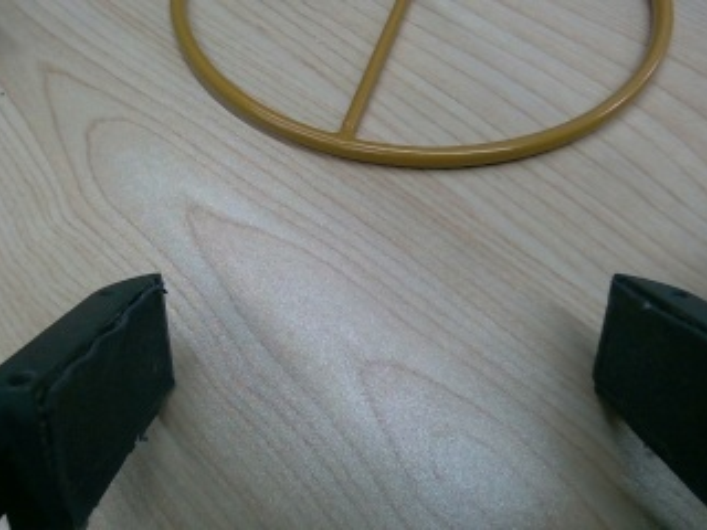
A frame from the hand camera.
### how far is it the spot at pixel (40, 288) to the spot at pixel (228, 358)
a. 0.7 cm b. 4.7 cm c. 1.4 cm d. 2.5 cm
b. 4.7 cm

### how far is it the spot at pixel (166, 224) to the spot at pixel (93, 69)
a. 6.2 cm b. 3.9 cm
a. 6.2 cm

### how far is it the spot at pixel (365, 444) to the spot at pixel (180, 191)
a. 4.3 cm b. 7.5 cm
b. 7.5 cm

